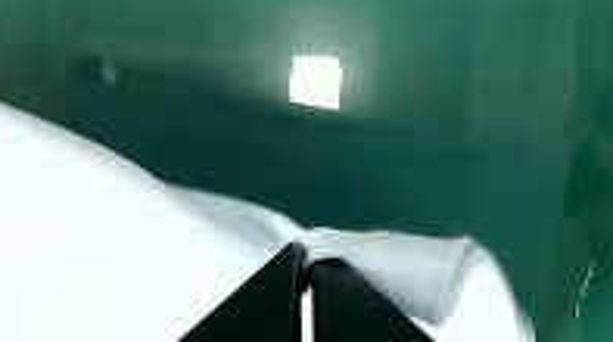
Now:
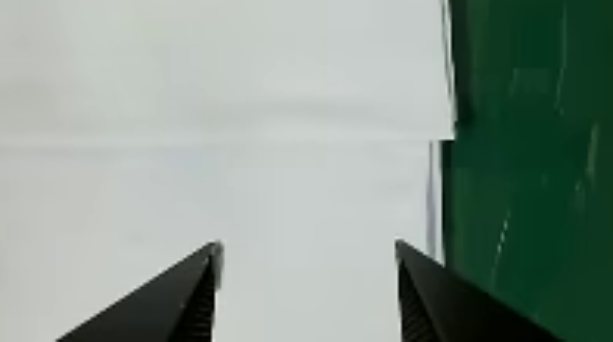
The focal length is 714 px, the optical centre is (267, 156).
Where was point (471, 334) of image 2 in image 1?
on the gripper
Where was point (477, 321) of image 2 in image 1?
on the gripper
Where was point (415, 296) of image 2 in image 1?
on the gripper
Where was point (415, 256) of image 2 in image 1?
on the gripper
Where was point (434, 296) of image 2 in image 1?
on the gripper
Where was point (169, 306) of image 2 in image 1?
on the gripper
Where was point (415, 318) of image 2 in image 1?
on the gripper
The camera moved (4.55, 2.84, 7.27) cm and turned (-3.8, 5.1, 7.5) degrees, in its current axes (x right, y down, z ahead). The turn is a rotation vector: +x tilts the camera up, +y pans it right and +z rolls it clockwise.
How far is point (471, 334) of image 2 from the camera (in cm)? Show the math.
In image 1: it moves with the camera, so can't triangulate
Depth by eye ≈ 11.7 cm
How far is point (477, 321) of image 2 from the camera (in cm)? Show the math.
In image 1: it moves with the camera, so can't triangulate
Depth by eye ≈ 12.1 cm
